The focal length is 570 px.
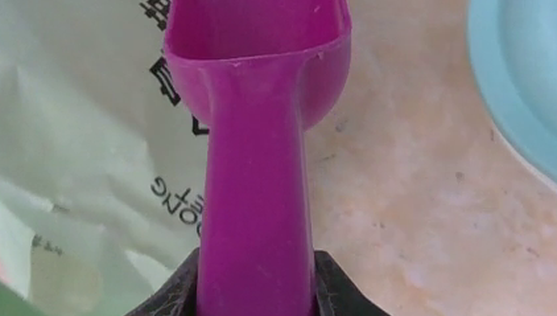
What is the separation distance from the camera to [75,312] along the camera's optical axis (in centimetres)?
17.8

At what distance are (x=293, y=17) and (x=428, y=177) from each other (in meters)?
0.180

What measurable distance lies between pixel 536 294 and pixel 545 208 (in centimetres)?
5.0

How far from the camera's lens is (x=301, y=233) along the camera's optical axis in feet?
0.366

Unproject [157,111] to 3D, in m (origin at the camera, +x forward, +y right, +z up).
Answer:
(0.210, -0.044, 0.017)

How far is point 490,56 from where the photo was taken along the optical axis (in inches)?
9.67

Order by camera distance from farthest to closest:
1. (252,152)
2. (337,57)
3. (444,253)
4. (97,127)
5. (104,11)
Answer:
(444,253)
(104,11)
(97,127)
(337,57)
(252,152)

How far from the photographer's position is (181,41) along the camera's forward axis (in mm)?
183

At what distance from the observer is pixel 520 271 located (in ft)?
1.088

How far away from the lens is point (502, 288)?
334 millimetres

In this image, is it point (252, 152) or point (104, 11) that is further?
point (104, 11)

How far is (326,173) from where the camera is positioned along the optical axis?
36.7 cm

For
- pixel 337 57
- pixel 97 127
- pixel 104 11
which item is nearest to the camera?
pixel 337 57

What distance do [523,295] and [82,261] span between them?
26.0 cm

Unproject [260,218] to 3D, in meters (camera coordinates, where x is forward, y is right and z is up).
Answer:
(0.114, -0.004, -0.012)

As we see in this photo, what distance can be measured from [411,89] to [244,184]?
25.8 cm

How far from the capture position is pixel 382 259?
1.160ft

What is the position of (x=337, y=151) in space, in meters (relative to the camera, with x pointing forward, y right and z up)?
(0.367, 0.038, 0.004)

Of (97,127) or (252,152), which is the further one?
(97,127)

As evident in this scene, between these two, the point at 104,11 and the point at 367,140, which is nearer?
the point at 104,11

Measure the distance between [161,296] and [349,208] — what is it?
0.865 feet

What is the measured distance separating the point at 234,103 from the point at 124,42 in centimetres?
9.2

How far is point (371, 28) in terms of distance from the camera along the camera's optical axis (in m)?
0.367
